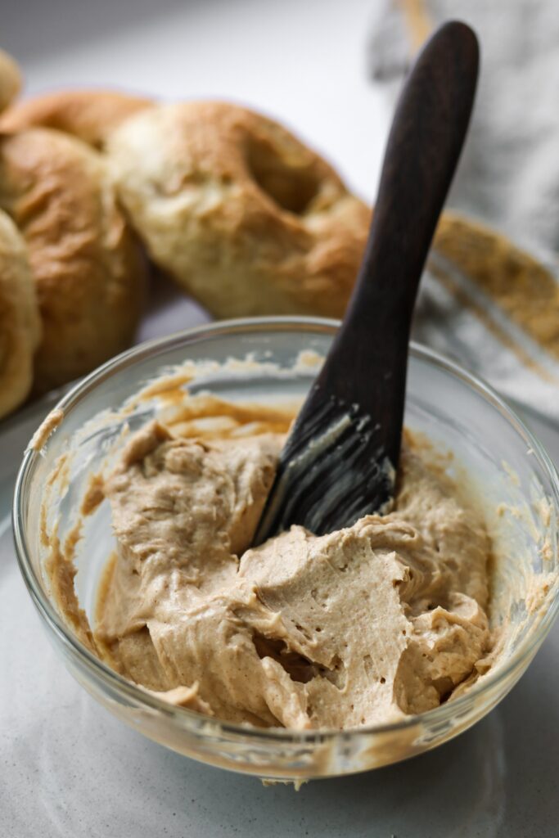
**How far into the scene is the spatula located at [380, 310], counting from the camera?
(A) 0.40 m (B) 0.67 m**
A

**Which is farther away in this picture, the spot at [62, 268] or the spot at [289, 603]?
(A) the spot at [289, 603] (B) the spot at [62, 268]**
B

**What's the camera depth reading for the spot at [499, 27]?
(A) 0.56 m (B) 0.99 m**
A

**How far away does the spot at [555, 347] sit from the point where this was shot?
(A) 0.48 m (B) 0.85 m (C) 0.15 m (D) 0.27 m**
A

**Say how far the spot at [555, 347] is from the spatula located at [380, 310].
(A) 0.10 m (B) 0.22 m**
A

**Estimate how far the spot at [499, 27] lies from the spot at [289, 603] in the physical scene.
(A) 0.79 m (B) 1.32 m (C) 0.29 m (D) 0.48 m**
C

